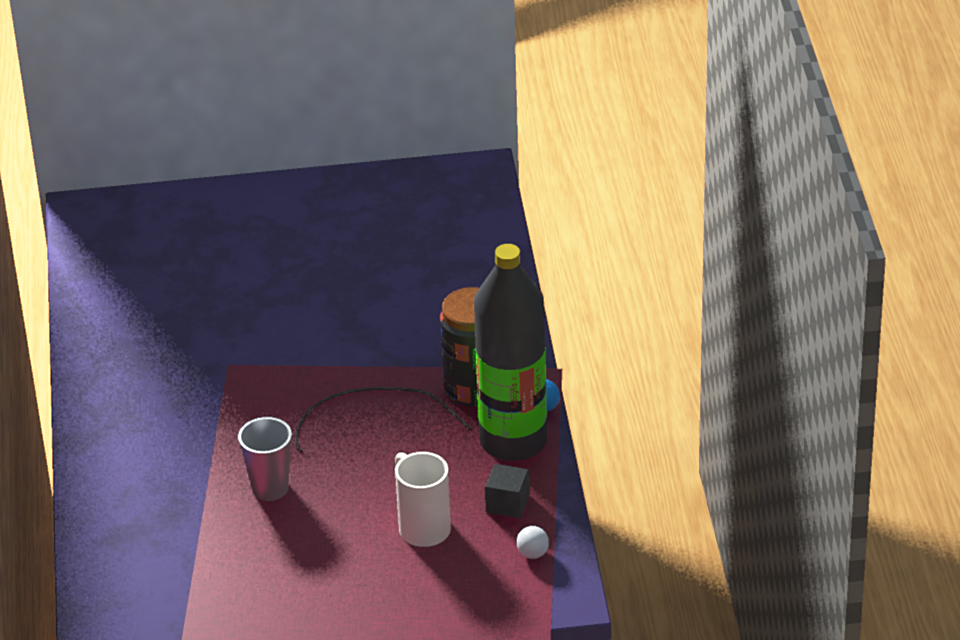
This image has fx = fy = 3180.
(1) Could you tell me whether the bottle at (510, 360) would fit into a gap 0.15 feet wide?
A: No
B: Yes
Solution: A
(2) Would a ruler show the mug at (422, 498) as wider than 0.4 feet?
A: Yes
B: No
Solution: B
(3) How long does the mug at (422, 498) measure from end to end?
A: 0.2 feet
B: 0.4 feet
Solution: B
